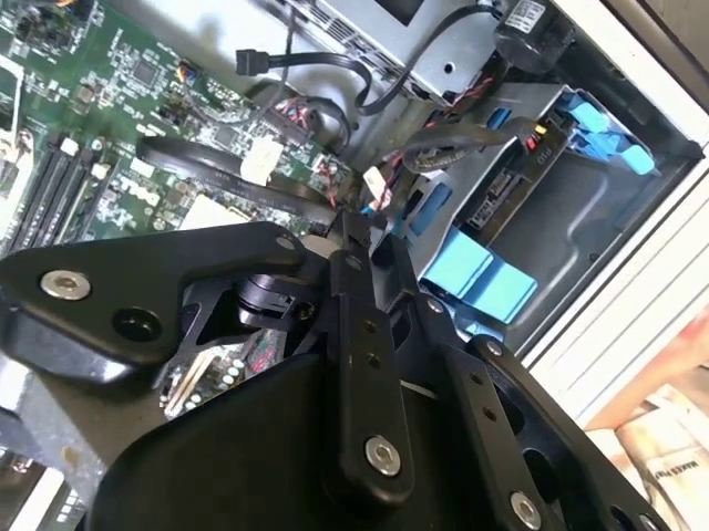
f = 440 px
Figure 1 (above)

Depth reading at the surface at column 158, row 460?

Roughly 2.2 inches

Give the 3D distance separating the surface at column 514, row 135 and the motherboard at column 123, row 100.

Roughly 9.3 inches

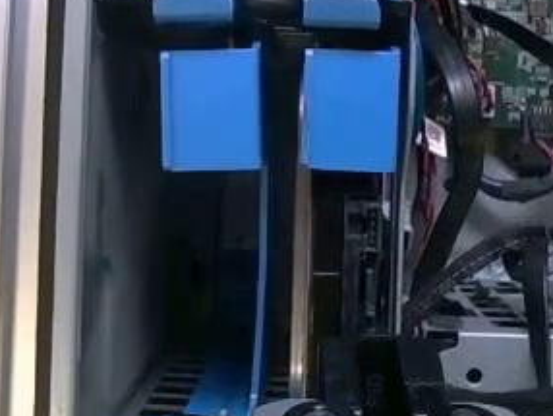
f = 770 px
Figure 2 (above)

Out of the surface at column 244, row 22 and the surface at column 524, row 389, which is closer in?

The surface at column 244, row 22

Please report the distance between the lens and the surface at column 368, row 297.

Roughly 6.8 inches

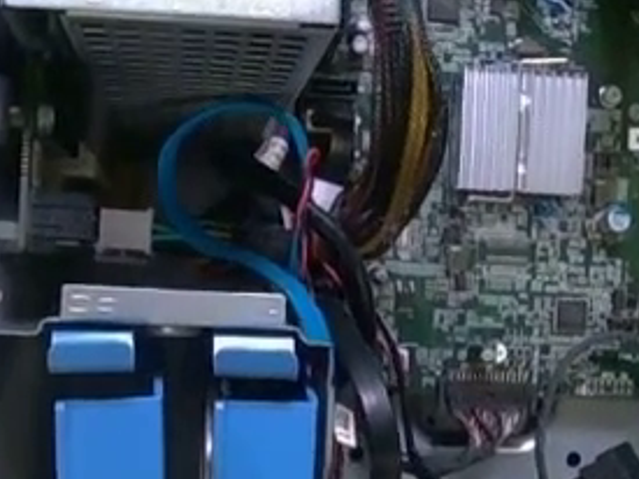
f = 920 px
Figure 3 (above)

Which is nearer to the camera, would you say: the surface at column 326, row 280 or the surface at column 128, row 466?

The surface at column 128, row 466

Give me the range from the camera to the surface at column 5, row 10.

Roughly 6.7 inches

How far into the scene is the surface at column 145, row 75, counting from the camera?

Roughly 8.4 inches

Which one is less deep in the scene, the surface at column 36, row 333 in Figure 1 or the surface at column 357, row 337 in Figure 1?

The surface at column 36, row 333 in Figure 1

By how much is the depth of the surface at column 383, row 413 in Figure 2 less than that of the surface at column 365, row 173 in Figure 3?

4.2 inches

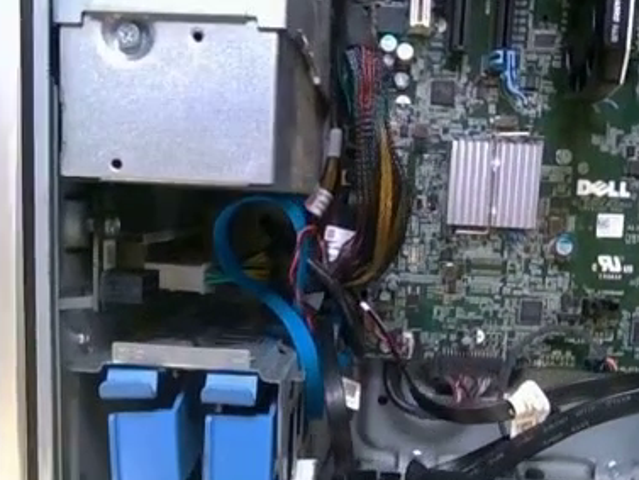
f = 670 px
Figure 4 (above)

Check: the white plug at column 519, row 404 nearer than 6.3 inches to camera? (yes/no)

No

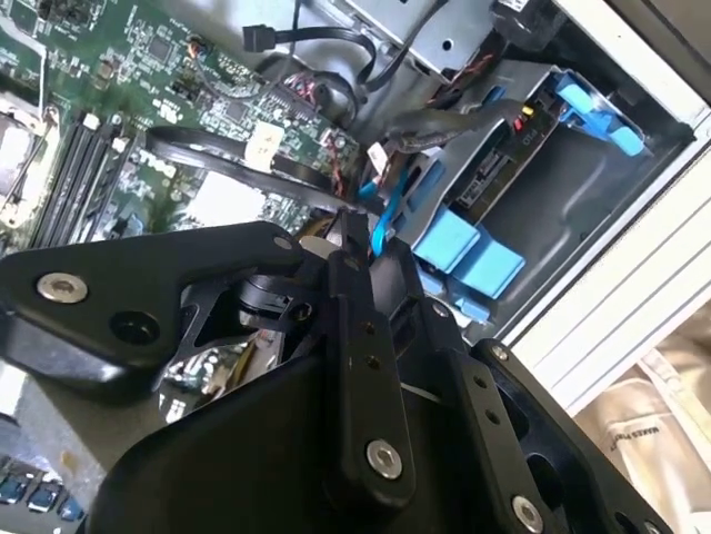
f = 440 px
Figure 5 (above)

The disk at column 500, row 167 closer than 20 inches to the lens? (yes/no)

Yes

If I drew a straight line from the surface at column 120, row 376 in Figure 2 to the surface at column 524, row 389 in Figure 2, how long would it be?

Roughly 4.5 inches

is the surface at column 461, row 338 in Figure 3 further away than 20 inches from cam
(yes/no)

No

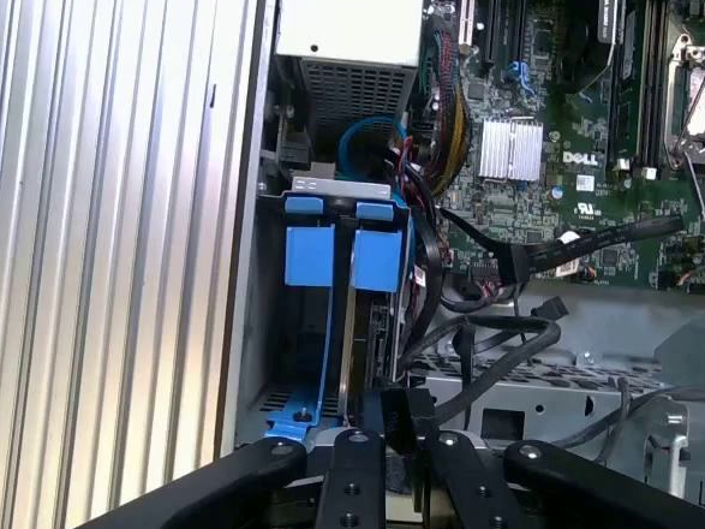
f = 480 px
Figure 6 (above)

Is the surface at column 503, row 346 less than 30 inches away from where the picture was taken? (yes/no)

Yes

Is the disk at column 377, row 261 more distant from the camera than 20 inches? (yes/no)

No

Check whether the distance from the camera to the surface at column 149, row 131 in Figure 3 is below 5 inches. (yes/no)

No

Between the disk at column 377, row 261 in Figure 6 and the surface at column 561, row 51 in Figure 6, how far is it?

Roughly 9.9 inches

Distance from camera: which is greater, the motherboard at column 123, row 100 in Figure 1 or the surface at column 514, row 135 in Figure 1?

The motherboard at column 123, row 100 in Figure 1

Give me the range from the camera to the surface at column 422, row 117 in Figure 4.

Roughly 12.9 inches

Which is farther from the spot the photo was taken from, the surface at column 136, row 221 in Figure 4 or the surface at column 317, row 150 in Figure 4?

The surface at column 317, row 150 in Figure 4

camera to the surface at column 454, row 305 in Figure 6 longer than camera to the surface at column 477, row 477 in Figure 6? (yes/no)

Yes

